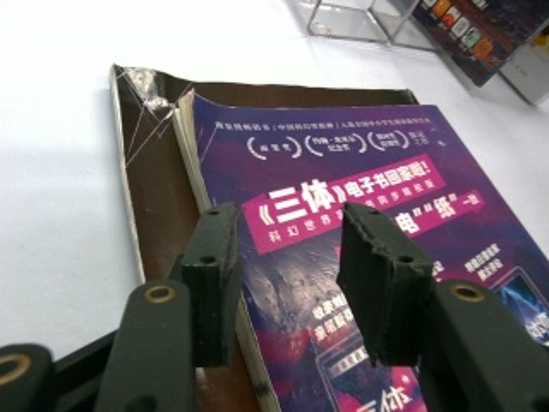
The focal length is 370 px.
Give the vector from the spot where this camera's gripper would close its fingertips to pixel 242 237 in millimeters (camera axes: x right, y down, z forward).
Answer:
(-19, 5, 37)

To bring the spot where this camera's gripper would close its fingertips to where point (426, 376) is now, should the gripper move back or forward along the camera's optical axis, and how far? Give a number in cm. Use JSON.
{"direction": "back", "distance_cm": 4.1}

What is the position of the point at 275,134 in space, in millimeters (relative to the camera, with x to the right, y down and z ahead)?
(0, -36, 190)

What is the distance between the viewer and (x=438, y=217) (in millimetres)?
201

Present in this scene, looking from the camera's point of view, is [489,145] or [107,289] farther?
[489,145]

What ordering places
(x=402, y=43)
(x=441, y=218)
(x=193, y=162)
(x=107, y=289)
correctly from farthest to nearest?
(x=402, y=43) > (x=441, y=218) > (x=193, y=162) > (x=107, y=289)

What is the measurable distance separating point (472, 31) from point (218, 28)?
0.210 meters

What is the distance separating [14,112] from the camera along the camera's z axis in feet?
0.529

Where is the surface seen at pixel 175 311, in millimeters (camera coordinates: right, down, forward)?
(-17, 18, 64)

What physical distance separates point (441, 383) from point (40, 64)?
21.4 cm

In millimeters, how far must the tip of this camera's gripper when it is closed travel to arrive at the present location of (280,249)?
42

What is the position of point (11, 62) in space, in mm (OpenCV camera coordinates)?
(-130, -71, 177)

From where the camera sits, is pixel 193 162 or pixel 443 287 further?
pixel 193 162

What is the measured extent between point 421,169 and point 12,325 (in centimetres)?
20.7

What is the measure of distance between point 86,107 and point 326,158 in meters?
0.121

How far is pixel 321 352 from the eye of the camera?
5.41 inches

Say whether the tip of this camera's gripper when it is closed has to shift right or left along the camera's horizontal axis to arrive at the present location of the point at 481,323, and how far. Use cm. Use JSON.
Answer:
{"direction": "right", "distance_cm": 2.7}

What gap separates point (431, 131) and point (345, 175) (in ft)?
0.287

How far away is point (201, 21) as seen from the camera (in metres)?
0.253

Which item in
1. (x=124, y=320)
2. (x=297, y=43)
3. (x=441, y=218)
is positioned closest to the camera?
(x=124, y=320)

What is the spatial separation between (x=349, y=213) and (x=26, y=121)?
149 mm

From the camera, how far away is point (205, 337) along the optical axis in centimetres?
7.5

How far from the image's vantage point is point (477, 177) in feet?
0.767

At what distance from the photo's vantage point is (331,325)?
0.145 metres

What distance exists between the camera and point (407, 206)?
0.197 m

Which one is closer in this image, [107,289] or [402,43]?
[107,289]

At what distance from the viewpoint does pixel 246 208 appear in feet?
0.523
